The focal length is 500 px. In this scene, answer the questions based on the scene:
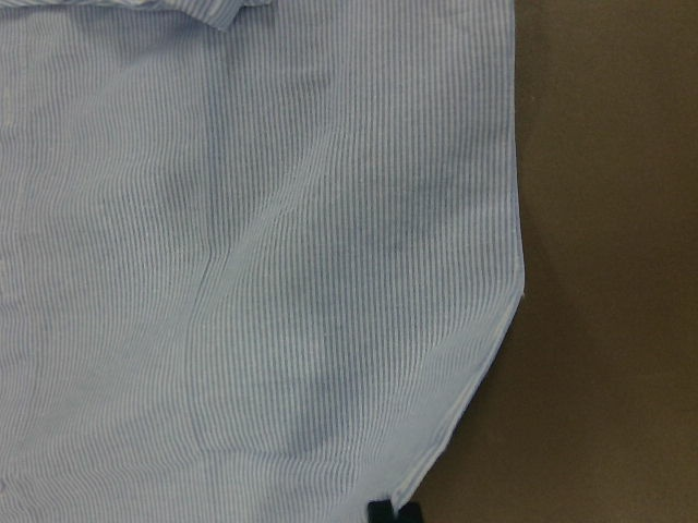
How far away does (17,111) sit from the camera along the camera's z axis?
0.879 feet

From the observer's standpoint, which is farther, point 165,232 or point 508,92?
point 165,232

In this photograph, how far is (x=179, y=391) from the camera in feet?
0.747

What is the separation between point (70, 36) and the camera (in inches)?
10.28

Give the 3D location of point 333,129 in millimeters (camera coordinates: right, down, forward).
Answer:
(-8, -59, 225)

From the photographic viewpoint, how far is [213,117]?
241mm

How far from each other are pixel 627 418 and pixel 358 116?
0.564 ft

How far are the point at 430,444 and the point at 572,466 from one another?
79 mm

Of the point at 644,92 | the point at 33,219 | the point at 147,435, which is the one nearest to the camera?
the point at 644,92

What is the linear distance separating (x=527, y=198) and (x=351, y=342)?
0.099 meters

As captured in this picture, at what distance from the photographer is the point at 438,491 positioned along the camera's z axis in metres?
0.224

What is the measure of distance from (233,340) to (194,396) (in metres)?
0.032

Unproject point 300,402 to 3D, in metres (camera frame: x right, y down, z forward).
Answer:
(-0.022, 0.063, 0.224)

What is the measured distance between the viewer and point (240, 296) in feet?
0.730

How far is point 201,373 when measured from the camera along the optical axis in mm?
226

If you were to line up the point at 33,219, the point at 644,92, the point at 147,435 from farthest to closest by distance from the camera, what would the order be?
1. the point at 33,219
2. the point at 147,435
3. the point at 644,92

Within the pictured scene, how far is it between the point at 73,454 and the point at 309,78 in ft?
0.693

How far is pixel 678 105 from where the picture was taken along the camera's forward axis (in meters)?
0.207

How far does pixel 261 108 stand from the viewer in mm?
236

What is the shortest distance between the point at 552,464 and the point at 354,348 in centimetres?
9.7

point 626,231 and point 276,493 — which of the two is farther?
point 276,493

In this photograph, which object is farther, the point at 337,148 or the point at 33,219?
the point at 33,219

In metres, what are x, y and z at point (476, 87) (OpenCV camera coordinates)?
(0.054, -0.074, 0.215)
